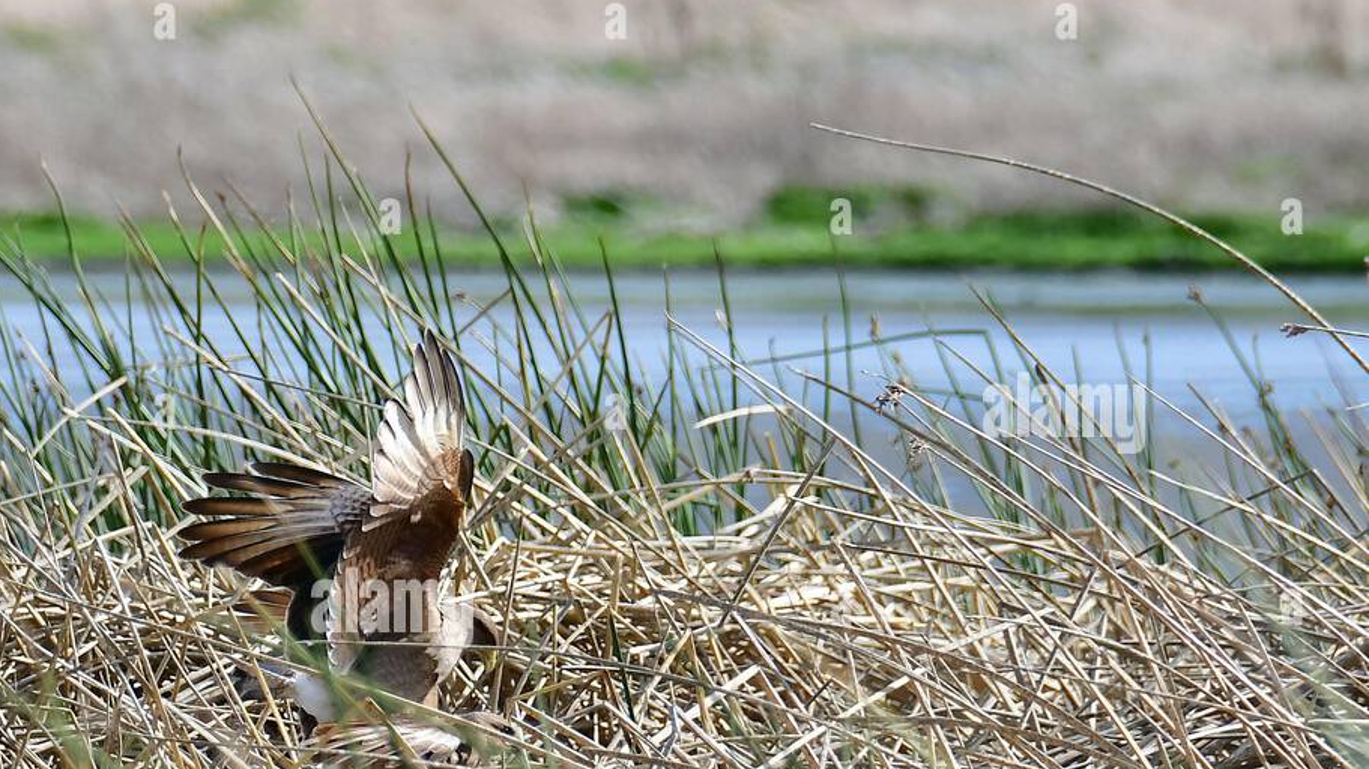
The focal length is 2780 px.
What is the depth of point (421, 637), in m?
2.897
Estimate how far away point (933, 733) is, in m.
3.009
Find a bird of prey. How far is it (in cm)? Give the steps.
Pixel: (361, 550)
Opposite edges: (319, 721), (429, 331)
Span in pixels = √((429 - 319)² + (721 - 331)²) = 405 px
True span ≈ 42.0 cm
Depth = focal length × true span / span in pixels = 2780 × 42.0 / 405 = 288.3 cm
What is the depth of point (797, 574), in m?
3.519
